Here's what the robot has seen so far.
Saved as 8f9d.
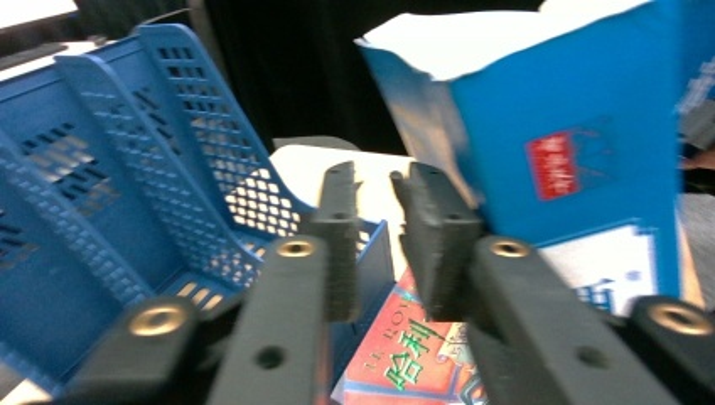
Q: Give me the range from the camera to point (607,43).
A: about 69 millimeters
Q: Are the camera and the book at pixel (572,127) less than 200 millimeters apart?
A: yep
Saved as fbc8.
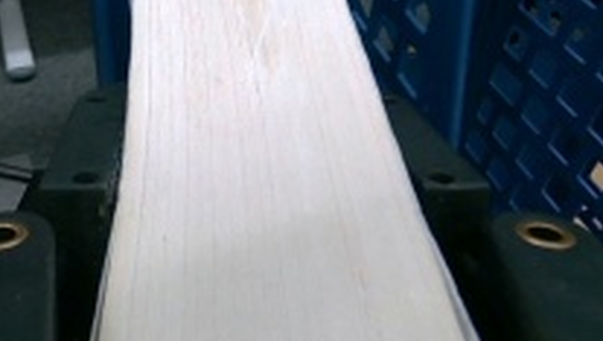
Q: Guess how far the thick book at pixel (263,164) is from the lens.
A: about 87 millimeters
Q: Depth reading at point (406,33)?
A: about 178 millimeters
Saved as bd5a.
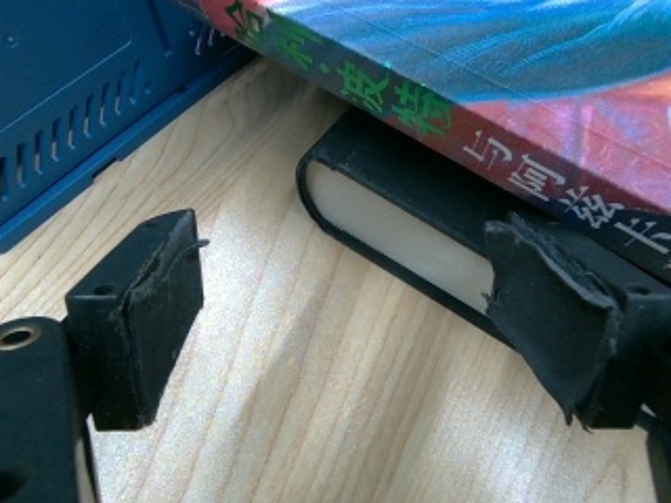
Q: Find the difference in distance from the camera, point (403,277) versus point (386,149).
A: about 22 millimeters
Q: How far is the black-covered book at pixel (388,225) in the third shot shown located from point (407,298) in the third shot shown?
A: about 27 millimeters
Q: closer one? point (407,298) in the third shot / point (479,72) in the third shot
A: point (479,72) in the third shot
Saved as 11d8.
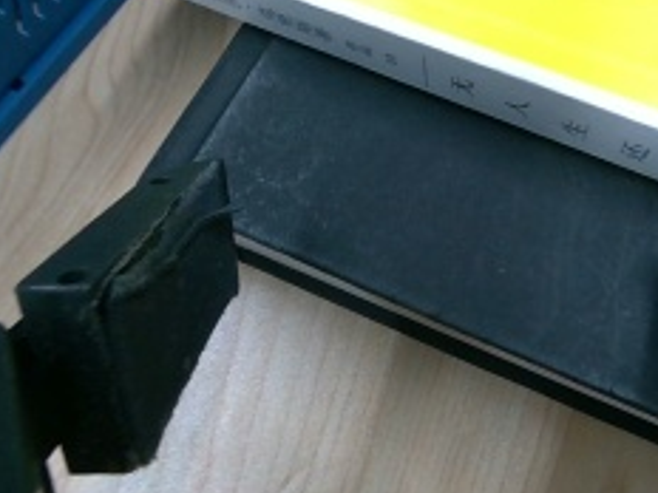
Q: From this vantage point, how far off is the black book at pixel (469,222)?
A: about 105 millimeters
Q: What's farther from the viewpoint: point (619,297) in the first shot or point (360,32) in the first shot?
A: point (360,32) in the first shot
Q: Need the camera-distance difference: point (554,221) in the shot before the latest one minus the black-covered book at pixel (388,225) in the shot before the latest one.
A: about -30 millimeters
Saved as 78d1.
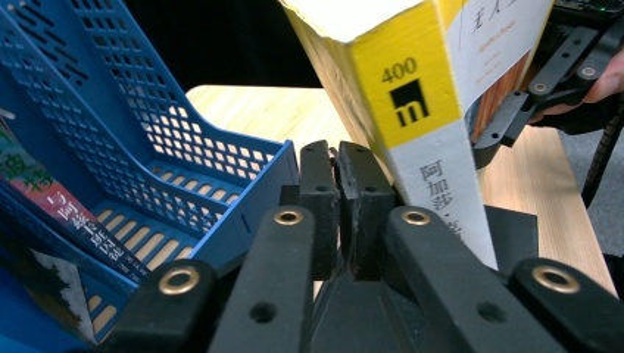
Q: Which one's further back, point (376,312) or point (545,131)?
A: point (545,131)
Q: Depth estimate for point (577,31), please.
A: about 180 millimeters
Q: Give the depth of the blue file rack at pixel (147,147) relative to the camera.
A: about 440 millimeters
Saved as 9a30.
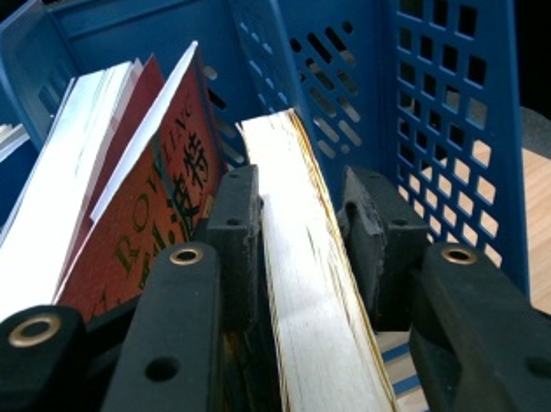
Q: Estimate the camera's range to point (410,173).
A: about 252 millimeters
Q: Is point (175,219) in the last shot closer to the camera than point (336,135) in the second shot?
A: nope
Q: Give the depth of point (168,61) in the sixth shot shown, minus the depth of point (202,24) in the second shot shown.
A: 98 millimeters
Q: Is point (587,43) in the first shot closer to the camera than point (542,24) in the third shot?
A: yep
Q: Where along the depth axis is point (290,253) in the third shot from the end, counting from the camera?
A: about 111 millimeters
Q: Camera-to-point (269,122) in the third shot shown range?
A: about 169 millimeters
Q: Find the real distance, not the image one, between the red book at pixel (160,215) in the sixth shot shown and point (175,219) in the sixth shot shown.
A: about 14 millimeters
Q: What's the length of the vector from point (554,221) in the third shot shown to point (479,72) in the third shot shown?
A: about 37 millimeters
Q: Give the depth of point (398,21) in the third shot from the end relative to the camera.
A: about 104 millimeters
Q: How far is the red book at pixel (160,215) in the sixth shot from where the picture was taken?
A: about 115 millimeters
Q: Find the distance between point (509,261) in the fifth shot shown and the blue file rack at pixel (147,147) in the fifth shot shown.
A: about 447 millimeters
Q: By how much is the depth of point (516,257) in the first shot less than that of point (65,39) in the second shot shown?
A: 1570 millimeters
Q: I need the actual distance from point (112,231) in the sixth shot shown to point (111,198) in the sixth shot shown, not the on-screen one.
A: about 8 millimeters
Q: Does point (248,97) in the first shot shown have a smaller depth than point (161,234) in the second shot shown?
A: nope
